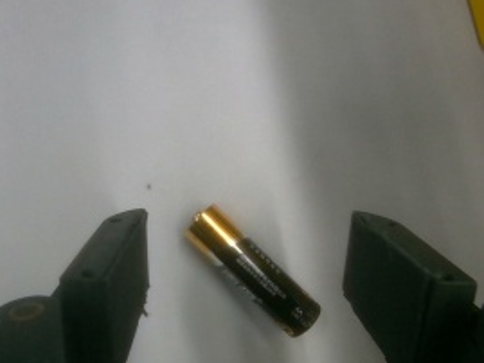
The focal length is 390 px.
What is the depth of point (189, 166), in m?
0.139
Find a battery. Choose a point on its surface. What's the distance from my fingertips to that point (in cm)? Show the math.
Where the fingertips would meet: at (242, 234), depth ~ 11.2 cm
Battery: at (252, 272), depth ~ 12.2 cm
Forward = object depth - fingertip depth = 12.2 - 11.2 = 1.0 cm
Right of the fingertips ~ 0.4 cm
Down from the fingertips ~ 1.2 cm
Straight-line distance = sqrt(forward**2 + right**2 + down**2) = sqrt(1.0**2 + 0.4**2 + 1.2**2) = 1.6 cm
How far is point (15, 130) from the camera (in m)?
0.134
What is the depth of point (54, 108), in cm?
13.7
